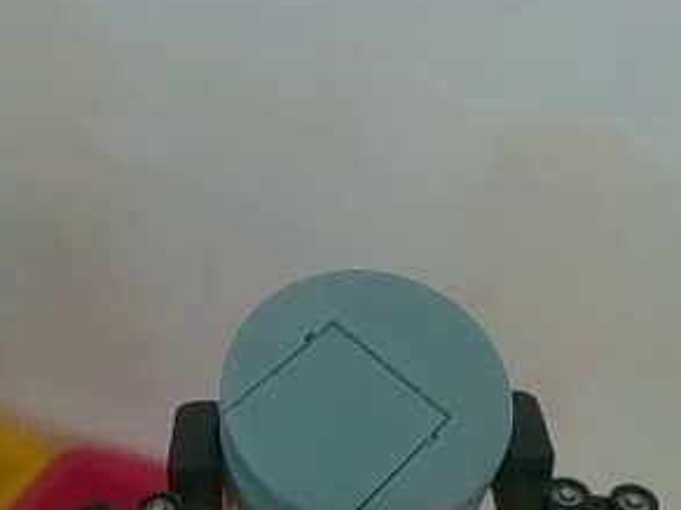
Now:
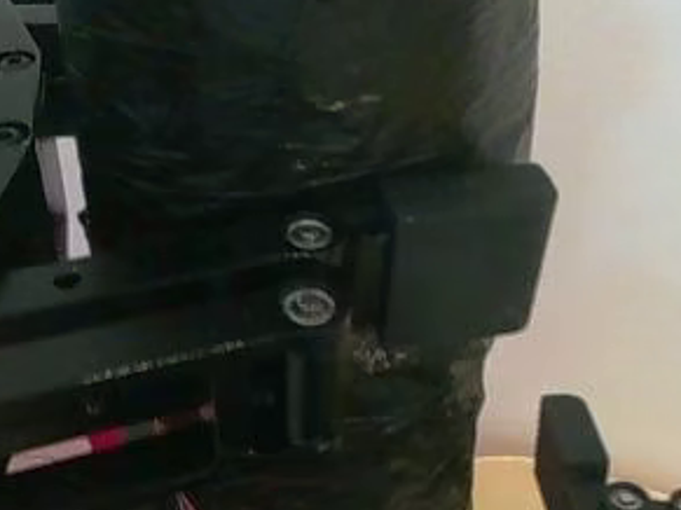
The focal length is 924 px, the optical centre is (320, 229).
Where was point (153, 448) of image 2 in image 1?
moved
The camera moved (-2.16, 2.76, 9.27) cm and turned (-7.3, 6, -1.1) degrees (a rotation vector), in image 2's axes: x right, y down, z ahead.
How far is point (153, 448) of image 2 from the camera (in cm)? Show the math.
Same point in image 1: it moved, so can't triangulate
Depth by eye ~ 9.4 cm
